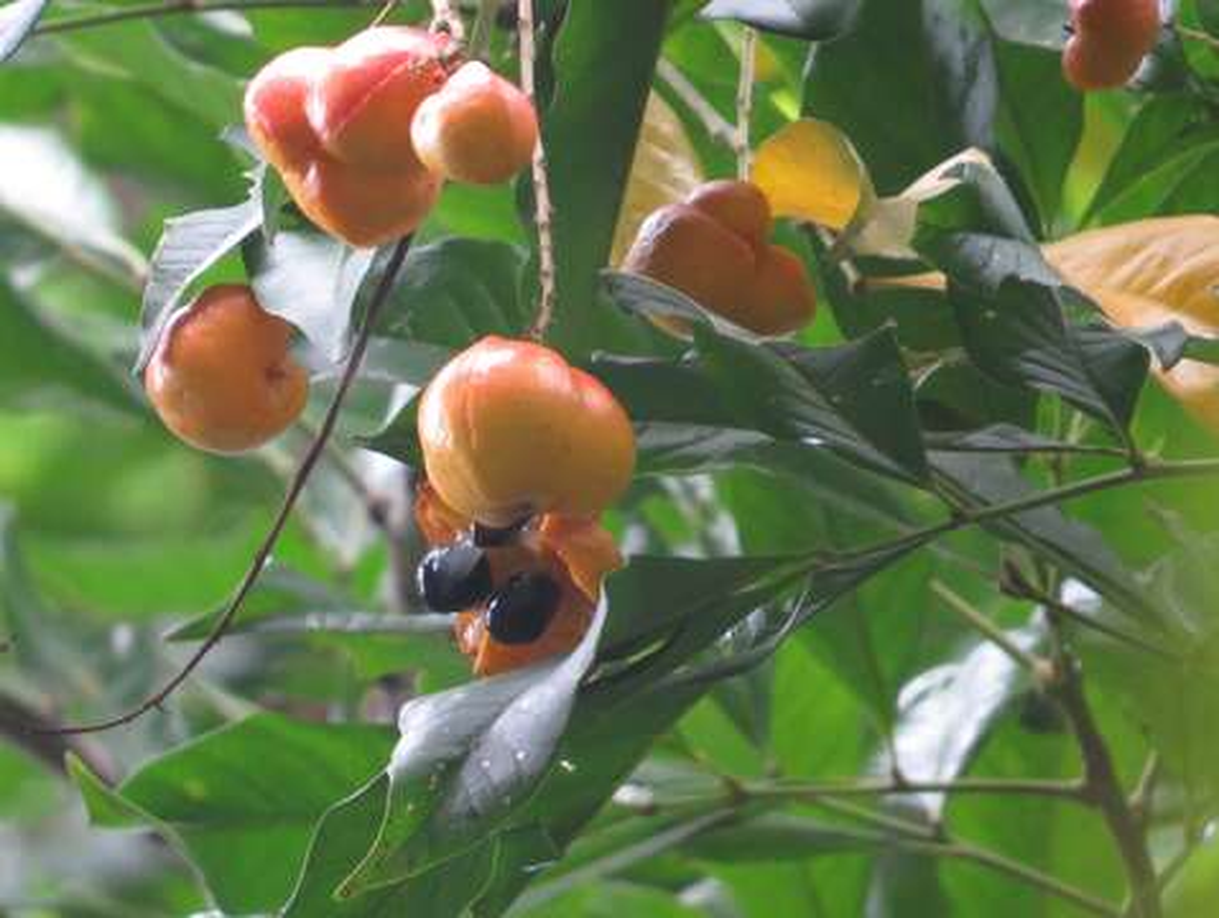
viewer distance to the black seed located at (x=524, y=608) = 22 in
distance from camera to the fruit capsule located at (x=524, y=434) = 20 in
the ripe fruit cluster located at (x=518, y=498) breadth = 1 in
the ripe fruit cluster located at (x=518, y=498) major axis length = 2 in
